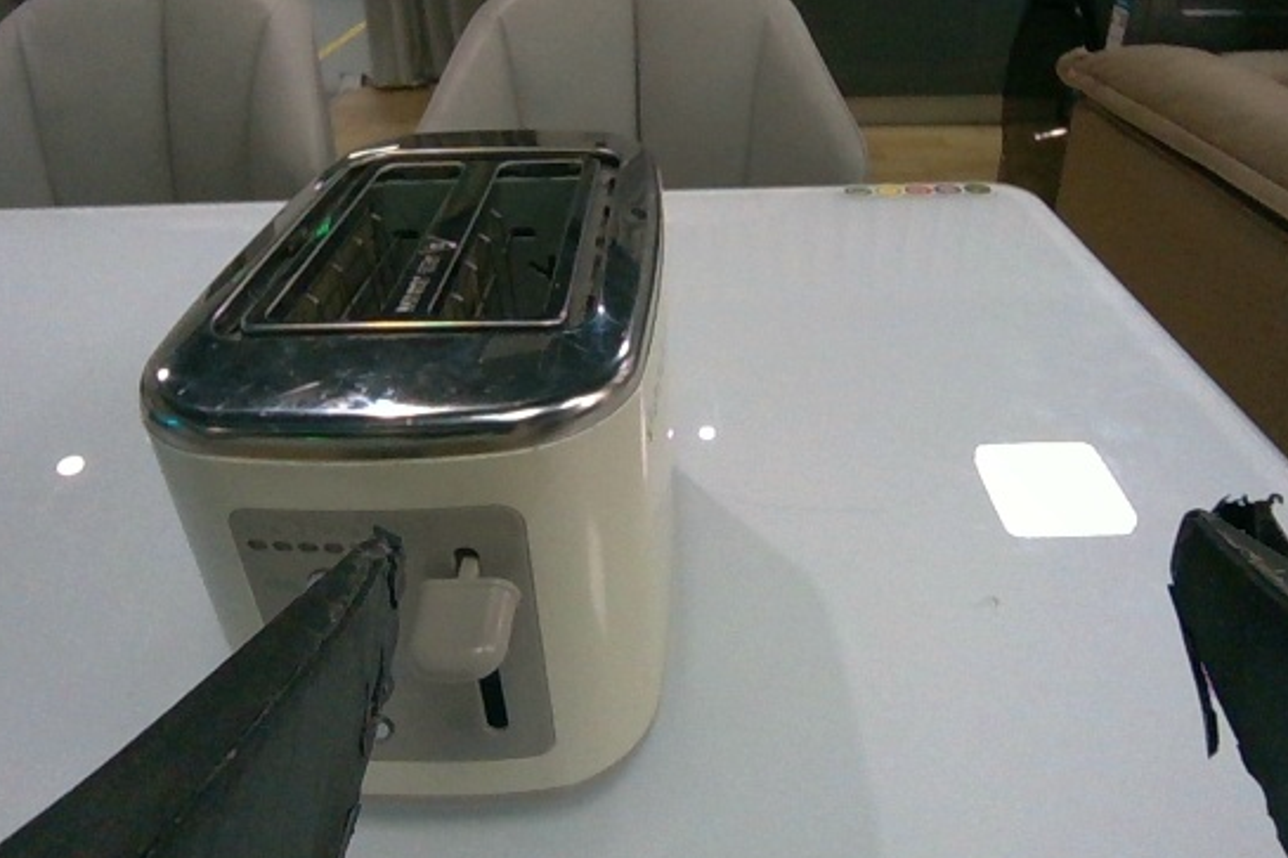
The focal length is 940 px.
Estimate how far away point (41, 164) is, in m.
1.06
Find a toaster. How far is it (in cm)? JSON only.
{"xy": [421, 466], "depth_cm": 25.6}
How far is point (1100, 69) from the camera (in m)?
1.67
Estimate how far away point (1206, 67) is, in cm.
149.4
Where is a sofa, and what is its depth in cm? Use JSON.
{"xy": [1237, 157], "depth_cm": 129.3}
